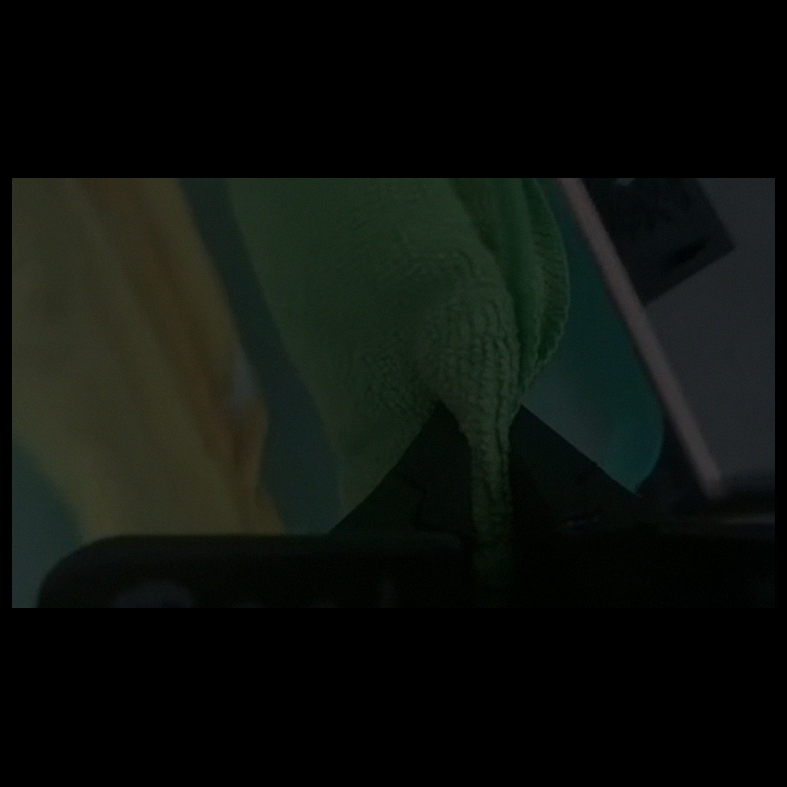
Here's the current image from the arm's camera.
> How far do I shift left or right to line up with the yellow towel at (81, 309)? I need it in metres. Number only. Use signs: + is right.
-0.121
